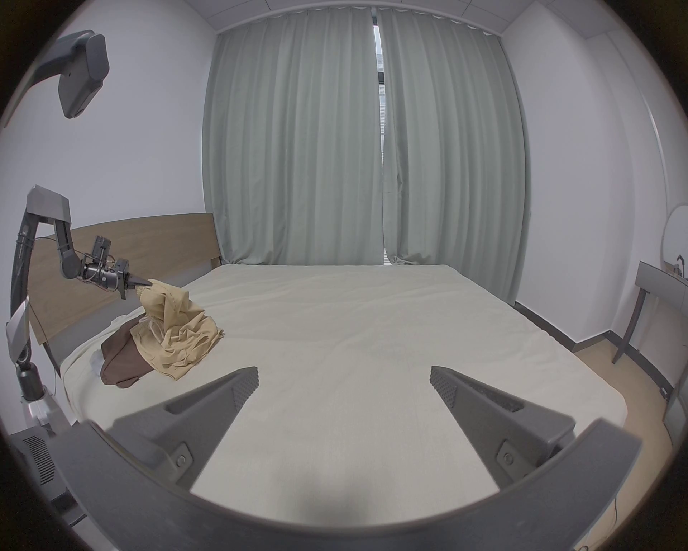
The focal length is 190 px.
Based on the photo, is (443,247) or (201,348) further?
(443,247)

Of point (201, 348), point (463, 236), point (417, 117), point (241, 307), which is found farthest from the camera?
point (463, 236)

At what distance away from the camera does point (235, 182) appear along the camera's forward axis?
130.5 cm

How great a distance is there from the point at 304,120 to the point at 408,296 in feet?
4.723

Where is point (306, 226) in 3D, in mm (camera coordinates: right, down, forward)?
(-292, -389, 1427)

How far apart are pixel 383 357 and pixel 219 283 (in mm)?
1084

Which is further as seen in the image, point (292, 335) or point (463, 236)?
point (463, 236)

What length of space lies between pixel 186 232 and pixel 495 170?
241.8 cm

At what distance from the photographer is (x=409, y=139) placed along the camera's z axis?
110.3 centimetres

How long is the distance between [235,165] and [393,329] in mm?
1648

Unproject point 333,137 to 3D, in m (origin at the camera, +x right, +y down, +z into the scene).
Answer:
(-0.077, -1.021, 1.177)

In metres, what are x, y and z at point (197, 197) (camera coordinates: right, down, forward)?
(-1.244, -0.673, 1.257)

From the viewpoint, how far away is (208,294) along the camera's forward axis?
886 millimetres

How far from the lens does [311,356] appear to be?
1.618 ft

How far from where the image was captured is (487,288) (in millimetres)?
1385

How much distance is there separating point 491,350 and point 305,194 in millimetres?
1436

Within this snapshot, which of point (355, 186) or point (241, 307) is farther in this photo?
point (355, 186)

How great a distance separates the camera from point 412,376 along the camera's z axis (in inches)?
15.97

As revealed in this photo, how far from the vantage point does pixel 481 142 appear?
1044 mm

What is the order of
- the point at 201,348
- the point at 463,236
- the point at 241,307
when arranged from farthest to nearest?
the point at 463,236, the point at 241,307, the point at 201,348

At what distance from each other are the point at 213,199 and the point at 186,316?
1.257 meters

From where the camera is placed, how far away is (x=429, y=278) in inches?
43.71

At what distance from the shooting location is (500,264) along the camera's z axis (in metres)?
1.323
